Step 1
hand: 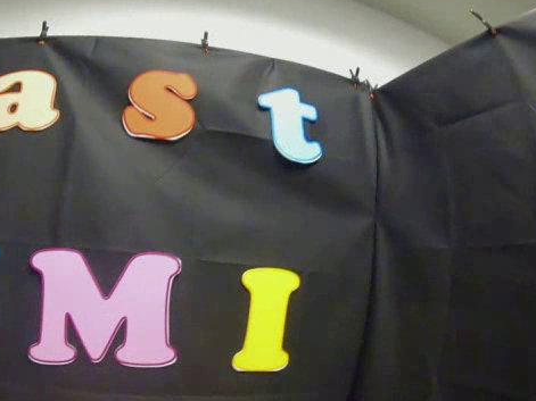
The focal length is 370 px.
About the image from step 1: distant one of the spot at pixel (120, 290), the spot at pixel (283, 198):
The spot at pixel (283, 198).
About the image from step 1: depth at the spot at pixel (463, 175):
98.3 cm.
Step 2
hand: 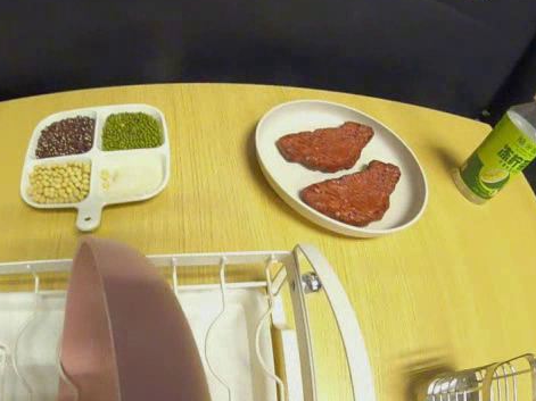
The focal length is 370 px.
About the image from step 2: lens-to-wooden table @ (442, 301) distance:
35.0 cm.
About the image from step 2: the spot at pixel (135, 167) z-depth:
35.7 cm.
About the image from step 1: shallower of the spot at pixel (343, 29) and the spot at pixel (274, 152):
The spot at pixel (274, 152).
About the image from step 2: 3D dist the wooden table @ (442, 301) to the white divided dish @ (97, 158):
39.2 cm.
